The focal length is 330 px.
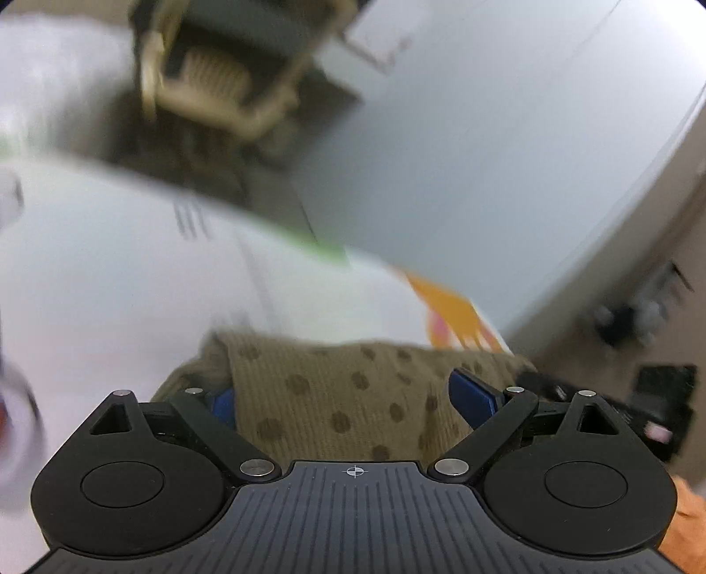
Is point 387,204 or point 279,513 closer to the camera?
point 279,513

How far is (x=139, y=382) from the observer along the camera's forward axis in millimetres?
152

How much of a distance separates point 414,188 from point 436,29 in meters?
0.771

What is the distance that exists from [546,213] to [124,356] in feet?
2.762

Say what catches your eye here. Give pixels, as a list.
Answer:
- brown polka-dot corduroy garment (336,398)

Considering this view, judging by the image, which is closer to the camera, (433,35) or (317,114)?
(433,35)

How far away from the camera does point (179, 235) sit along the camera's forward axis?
0.231 m

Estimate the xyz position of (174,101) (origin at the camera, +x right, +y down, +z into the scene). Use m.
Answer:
(-0.499, -0.528, 0.694)

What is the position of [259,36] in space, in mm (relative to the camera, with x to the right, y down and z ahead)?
(-270, -714, 683)

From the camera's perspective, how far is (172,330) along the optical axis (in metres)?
0.187

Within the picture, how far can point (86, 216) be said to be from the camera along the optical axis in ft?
0.590

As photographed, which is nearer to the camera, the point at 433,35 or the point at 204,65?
the point at 204,65

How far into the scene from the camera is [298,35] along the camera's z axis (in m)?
0.702

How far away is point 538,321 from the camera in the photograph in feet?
2.518

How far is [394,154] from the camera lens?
1138 millimetres

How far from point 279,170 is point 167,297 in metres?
1.761

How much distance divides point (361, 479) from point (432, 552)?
0.023 meters

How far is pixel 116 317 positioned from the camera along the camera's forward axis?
165mm
